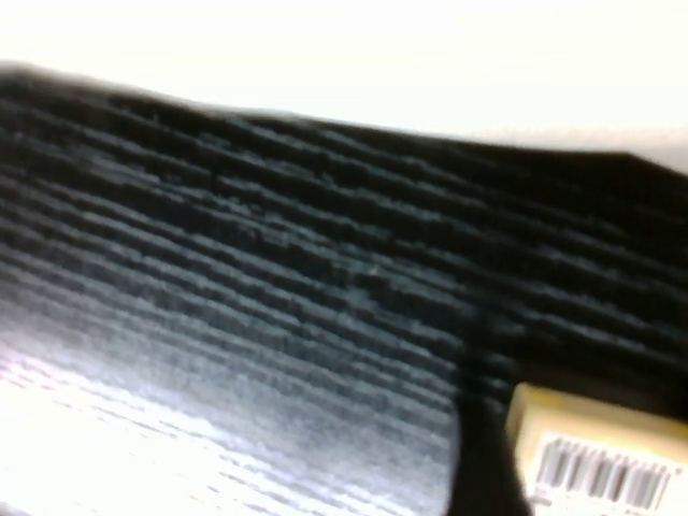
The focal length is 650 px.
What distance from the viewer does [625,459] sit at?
0.374ft

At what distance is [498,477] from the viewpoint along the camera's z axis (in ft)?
0.30

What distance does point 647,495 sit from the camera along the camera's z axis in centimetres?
11.4
